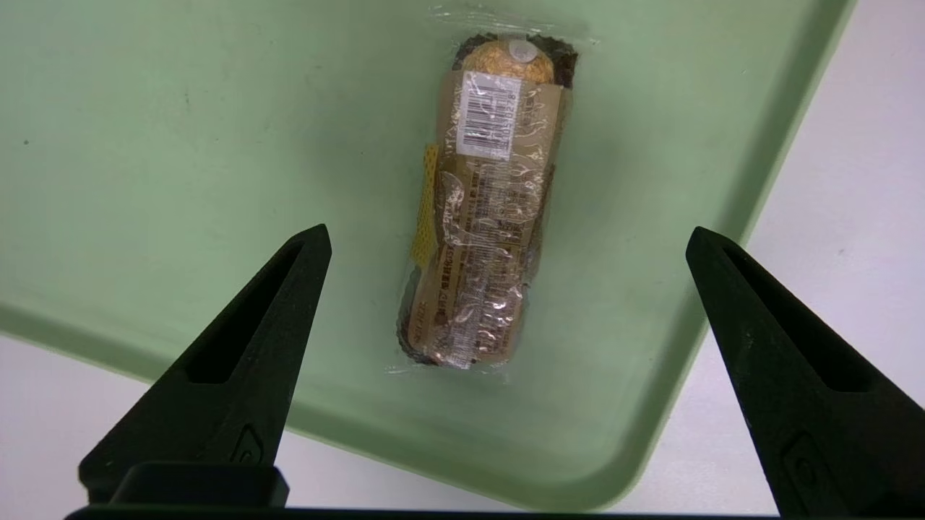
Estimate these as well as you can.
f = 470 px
the food measured width: 4.1 centimeters.
the food actual length: 11.4 centimeters.
farther from viewpoint the green tray vs the food: The green tray.
